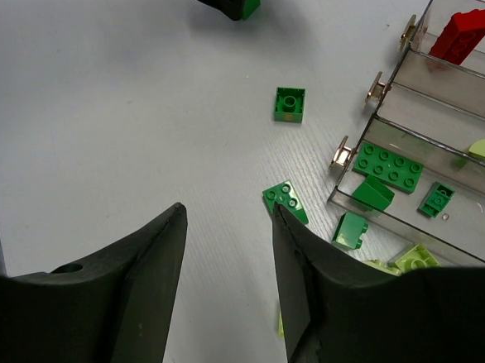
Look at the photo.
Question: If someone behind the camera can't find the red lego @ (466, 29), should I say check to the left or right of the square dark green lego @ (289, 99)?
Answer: right

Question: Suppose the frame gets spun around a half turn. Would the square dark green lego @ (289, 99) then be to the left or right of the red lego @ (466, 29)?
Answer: right

